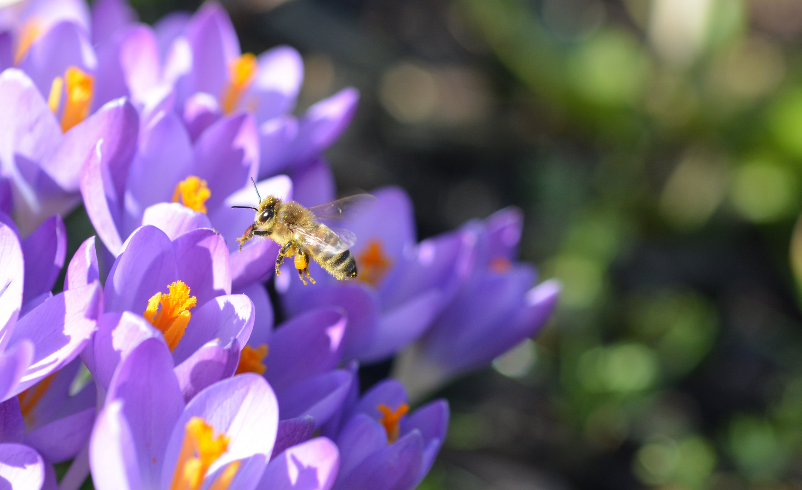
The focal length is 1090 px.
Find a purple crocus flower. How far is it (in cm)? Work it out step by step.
Position in the image: (483, 310)
Opposite edges: (420, 394), (521, 215)
Size in pixels = sqrt((521 - 420)^2 + (394 - 215)^2) = 206 px
Physical size ≈ 2.8 cm
Distance = focal length * physical size / size in pixels = 1090 * 2.8 / 206 = 14.8 cm
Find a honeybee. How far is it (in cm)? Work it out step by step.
Position in the image: (306, 233)
Opposite edges: (232, 206), (352, 254)
Size in pixels = sqrt((352 - 232)^2 + (254 - 206)^2) = 129 px
Physical size ≈ 1.6 cm
Distance = focal length * physical size / size in pixels = 1090 * 1.6 / 129 = 13.5 cm
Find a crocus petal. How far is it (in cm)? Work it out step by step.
Position in the image: (58, 330)
Opposite edges: (13, 393), (96, 282)
Size in pixels = sqrt((96 - 13)^2 + (393 - 282)^2) = 139 px
Physical size ≈ 1.4 cm
Distance = focal length * physical size / size in pixels = 1090 * 1.4 / 139 = 11.0 cm
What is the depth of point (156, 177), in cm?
12.7
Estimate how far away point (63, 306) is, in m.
0.108
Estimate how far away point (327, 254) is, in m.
0.135
